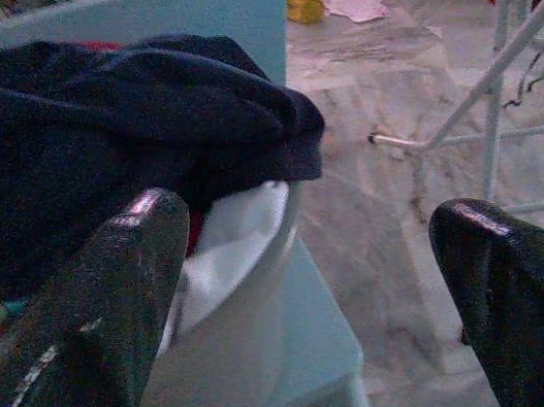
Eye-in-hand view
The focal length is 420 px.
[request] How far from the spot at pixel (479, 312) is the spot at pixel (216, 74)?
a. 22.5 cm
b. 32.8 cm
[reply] a.
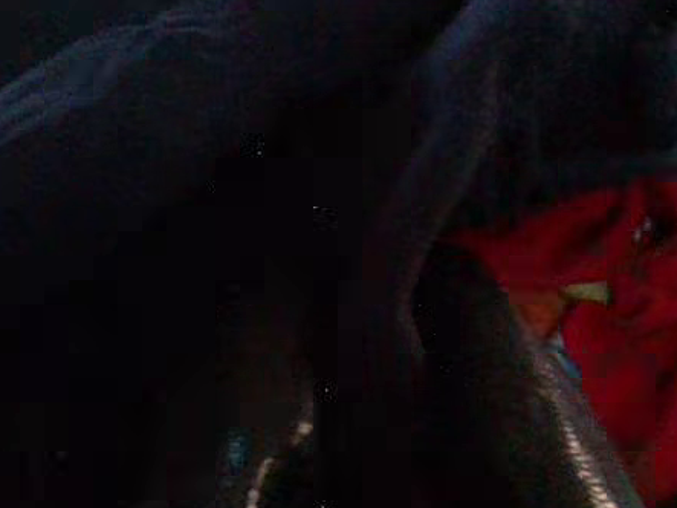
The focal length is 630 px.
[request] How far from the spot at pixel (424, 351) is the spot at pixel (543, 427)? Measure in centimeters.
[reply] 1.3 cm
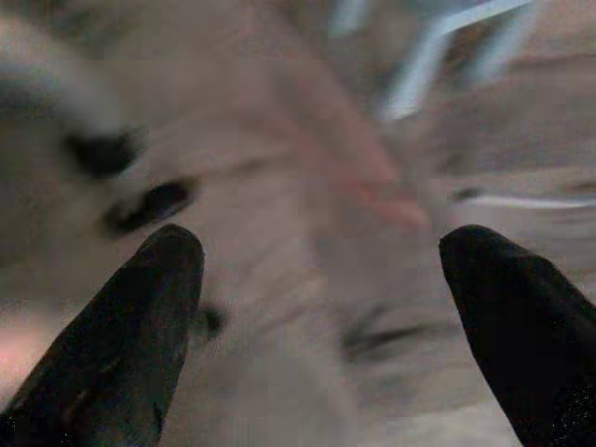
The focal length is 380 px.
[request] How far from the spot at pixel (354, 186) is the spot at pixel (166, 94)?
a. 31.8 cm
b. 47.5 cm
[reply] b.
